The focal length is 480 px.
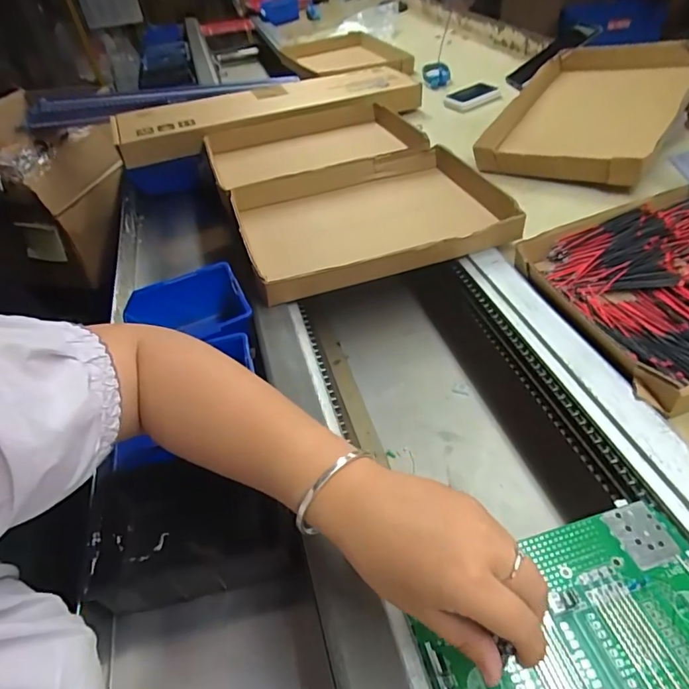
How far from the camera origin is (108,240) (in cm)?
112.2

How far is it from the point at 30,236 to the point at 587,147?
1120 millimetres

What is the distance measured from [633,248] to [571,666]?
405 mm

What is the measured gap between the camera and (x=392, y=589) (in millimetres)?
242

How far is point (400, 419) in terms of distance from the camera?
53.6 cm

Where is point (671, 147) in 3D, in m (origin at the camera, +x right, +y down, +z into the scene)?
(0.448, -0.270, 0.662)

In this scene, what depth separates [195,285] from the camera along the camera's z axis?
0.580 metres

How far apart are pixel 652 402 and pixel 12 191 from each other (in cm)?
112.3

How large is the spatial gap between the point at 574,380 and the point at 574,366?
0.015 m

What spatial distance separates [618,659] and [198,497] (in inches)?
12.76

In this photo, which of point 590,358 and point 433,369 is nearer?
point 590,358

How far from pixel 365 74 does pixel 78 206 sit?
719mm

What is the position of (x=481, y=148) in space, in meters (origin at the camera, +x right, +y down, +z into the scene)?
(0.201, -0.287, 0.706)

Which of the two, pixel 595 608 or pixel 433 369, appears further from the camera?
pixel 433 369

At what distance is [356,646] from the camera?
278 millimetres

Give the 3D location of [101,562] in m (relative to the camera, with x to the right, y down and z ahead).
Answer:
(-0.172, 0.154, 0.341)

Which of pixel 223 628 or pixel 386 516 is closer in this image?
pixel 386 516

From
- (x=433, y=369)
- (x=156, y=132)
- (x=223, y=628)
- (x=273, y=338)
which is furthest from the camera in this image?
(x=156, y=132)

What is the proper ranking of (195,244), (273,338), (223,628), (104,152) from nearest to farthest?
(223,628) → (273,338) → (195,244) → (104,152)

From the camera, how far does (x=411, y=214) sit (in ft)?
2.121

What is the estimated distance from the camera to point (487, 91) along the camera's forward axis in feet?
3.048

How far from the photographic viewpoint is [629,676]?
0.264m

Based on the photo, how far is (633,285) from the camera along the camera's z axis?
1.573 feet
